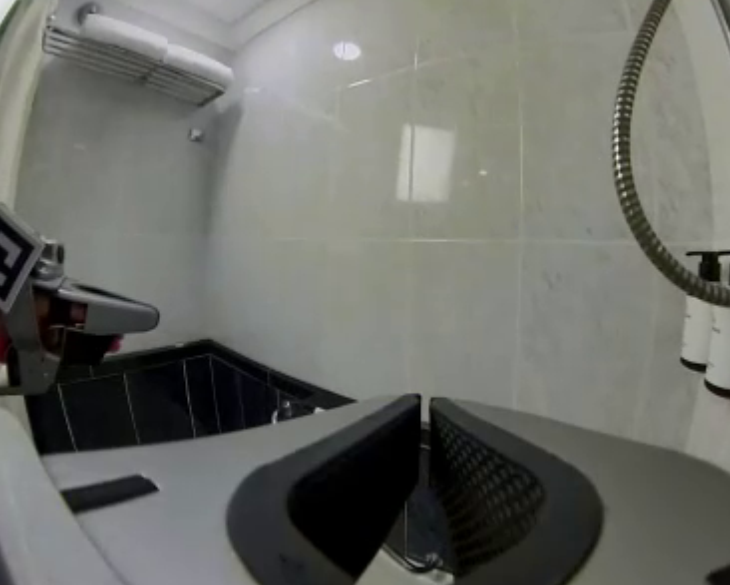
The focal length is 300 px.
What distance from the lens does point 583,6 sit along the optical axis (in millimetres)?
319

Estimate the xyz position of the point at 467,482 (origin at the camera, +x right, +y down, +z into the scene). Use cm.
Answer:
(3.0, 6.2, 8.7)

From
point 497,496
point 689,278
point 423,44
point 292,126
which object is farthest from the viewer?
point 292,126

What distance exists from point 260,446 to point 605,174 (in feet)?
1.848

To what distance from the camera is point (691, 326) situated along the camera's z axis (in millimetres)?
259

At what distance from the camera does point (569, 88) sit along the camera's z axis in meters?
0.378

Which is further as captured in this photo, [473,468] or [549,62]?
[549,62]

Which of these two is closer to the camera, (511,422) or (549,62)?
(511,422)

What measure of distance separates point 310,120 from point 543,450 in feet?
2.925

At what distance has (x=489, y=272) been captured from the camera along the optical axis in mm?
521

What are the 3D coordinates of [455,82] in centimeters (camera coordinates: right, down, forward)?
(17.4, -43.1, 50.6)

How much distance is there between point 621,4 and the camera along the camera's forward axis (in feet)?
0.898

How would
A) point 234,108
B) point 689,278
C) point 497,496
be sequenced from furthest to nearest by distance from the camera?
point 234,108, point 689,278, point 497,496

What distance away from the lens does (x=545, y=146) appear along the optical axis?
0.425 metres

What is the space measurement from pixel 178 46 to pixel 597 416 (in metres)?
1.435

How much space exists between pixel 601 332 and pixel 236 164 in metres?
1.167

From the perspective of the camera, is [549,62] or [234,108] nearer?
[549,62]

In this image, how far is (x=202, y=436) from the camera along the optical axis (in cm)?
122.6

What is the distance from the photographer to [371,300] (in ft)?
2.272

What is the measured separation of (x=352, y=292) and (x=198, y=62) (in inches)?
35.15

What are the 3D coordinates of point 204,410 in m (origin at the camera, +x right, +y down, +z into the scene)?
(-0.685, 0.504, 1.232)

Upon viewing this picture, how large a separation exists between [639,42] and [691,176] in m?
0.332

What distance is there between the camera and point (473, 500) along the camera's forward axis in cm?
8.4
